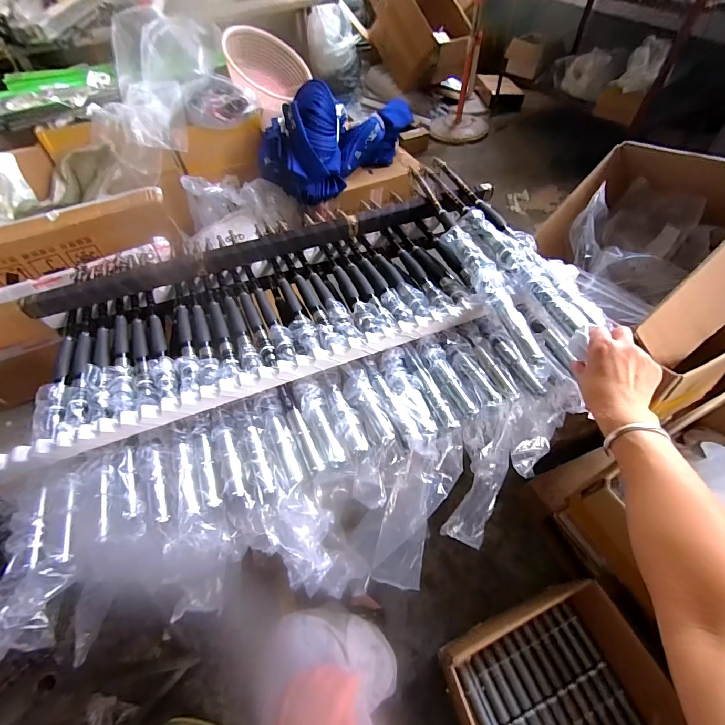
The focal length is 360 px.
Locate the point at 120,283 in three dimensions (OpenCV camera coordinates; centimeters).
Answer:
(-45.9, -14.9, 67.5)

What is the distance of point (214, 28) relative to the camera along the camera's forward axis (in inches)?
60.06

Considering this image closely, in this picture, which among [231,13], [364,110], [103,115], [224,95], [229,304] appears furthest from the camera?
[364,110]

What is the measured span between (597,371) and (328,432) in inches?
14.00

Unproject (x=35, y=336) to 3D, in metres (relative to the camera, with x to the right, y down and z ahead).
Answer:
(-1.048, -0.083, 1.140)

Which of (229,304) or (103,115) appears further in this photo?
(103,115)

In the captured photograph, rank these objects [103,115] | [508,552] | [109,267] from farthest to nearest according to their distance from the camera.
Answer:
[103,115] → [508,552] → [109,267]

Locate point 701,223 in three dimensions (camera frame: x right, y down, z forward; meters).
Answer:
(0.629, -0.258, 0.660)

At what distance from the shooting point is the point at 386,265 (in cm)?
70.7

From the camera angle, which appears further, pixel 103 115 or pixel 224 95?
pixel 224 95

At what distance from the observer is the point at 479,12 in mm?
2075

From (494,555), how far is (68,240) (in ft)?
5.851

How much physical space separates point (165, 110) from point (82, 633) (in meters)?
1.666

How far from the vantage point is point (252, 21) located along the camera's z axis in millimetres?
1691

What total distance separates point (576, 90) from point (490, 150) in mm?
473

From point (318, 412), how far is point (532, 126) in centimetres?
233.5

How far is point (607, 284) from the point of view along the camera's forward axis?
2.240 ft

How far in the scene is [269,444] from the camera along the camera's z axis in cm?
50.6

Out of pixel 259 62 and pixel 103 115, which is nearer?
pixel 103 115

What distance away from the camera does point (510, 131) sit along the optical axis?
6.925 ft

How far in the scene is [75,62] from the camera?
152.1 centimetres

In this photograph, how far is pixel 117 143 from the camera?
132.0cm

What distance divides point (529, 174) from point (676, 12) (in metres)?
0.785
